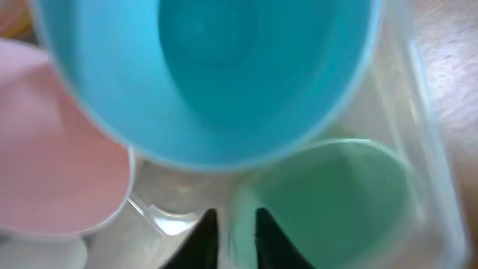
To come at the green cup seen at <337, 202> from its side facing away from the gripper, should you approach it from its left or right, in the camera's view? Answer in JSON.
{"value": "right"}
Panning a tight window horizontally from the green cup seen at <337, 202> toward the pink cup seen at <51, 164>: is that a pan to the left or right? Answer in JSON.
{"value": "left"}
